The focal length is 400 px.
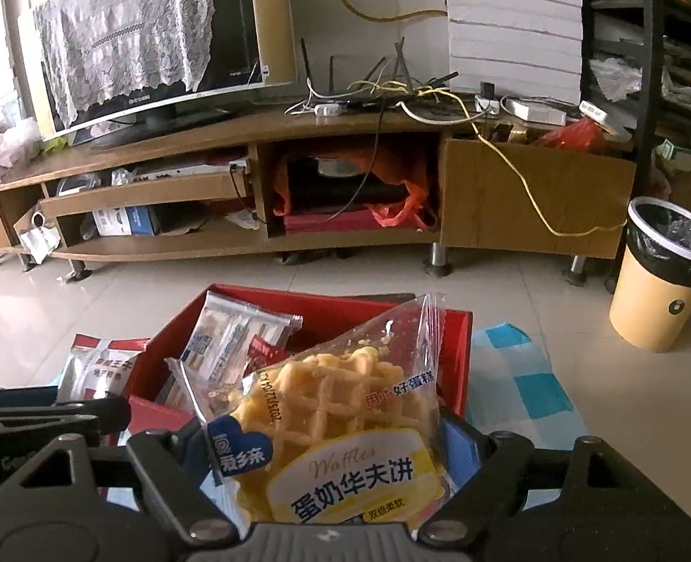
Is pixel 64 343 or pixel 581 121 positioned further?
pixel 64 343

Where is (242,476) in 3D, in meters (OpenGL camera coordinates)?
(-0.029, -0.054, -0.100)

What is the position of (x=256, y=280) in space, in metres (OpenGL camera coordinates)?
(-0.228, 0.003, -1.013)

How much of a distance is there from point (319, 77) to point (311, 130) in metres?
0.371

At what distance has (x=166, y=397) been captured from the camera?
311 millimetres

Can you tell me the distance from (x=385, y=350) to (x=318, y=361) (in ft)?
0.076

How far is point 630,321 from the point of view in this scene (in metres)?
0.723

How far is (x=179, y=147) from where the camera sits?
796 millimetres

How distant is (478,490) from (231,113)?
1.107m

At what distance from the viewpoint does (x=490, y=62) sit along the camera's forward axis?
92.4 cm

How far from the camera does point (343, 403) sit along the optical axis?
11.6cm

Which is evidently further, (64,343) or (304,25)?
(304,25)

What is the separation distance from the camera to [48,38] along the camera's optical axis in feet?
2.678

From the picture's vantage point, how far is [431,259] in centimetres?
97.0

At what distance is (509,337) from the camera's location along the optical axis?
428 mm

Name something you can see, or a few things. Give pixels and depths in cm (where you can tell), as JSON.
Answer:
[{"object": "silver packet", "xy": [101, 367], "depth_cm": 18.7}, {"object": "clear waffle packet", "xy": [330, 418]}, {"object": "red box", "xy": [456, 359]}]

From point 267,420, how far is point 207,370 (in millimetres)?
243

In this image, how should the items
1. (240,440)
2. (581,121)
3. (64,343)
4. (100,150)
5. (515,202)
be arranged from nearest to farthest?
1. (240,440)
2. (581,121)
3. (515,202)
4. (64,343)
5. (100,150)
